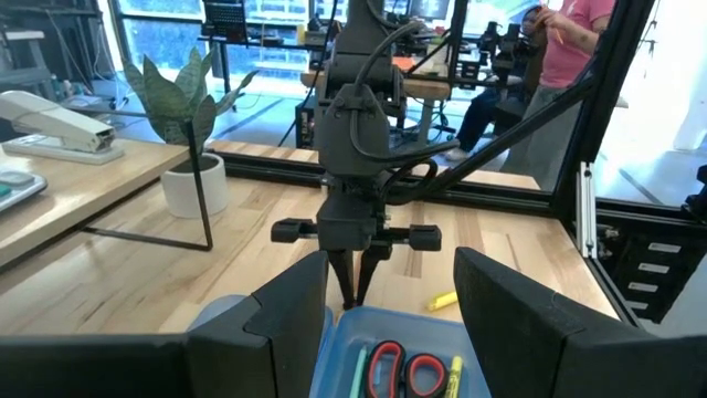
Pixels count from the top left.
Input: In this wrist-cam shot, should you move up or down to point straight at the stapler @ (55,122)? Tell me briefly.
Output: Direction: up.
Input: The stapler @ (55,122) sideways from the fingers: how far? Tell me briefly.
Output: For the stapler @ (55,122): 31.1 cm left.
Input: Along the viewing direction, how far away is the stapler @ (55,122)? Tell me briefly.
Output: About 35.2 cm.
